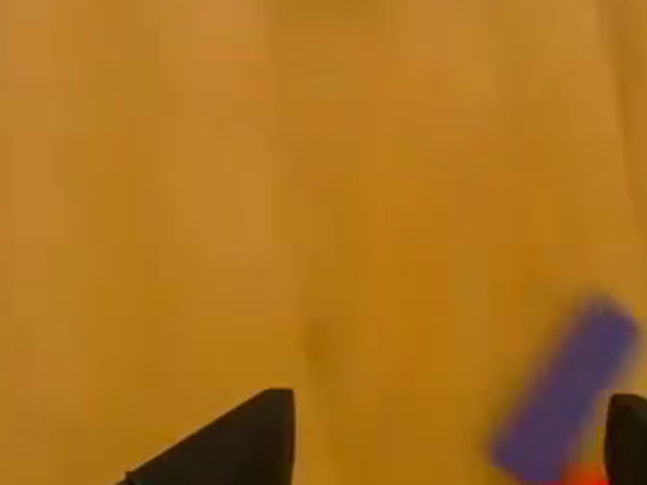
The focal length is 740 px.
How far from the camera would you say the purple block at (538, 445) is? ~11.3 in
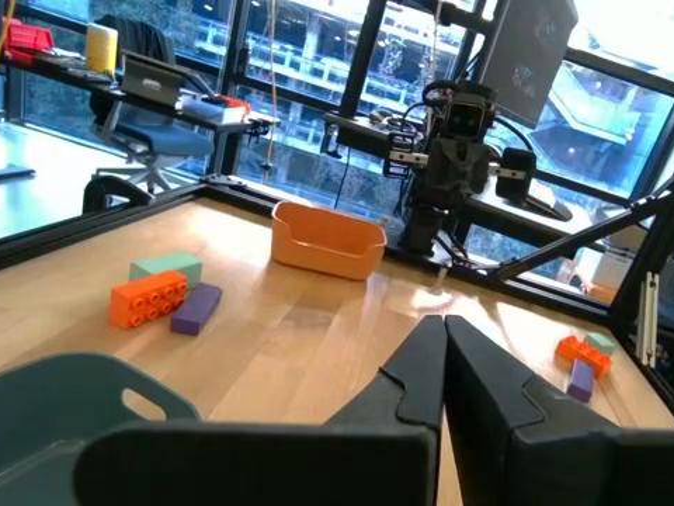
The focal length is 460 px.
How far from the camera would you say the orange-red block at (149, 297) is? ~15.6 in
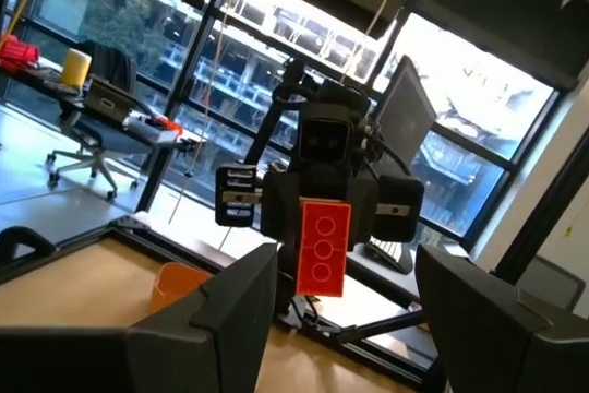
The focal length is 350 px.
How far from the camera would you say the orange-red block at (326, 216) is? ~9.5 in
